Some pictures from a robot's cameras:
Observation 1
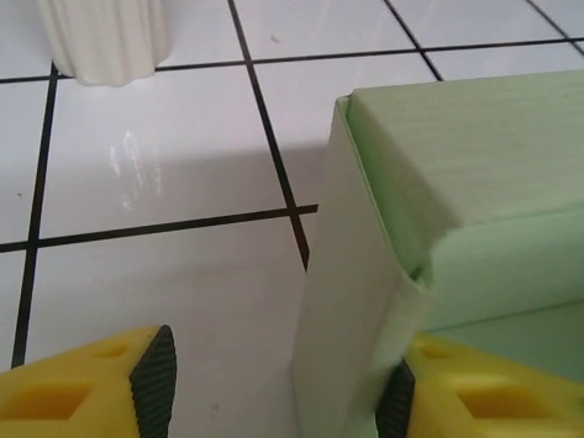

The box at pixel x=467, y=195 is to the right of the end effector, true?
yep
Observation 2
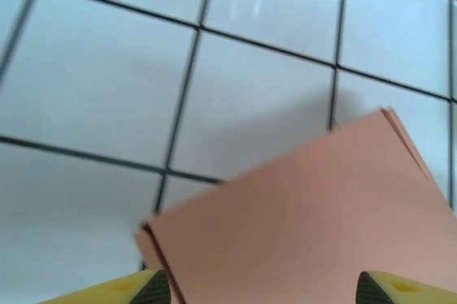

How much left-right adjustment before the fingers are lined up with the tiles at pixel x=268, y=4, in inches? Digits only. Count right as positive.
0.2
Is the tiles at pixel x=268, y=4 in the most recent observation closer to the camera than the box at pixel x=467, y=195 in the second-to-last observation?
nope
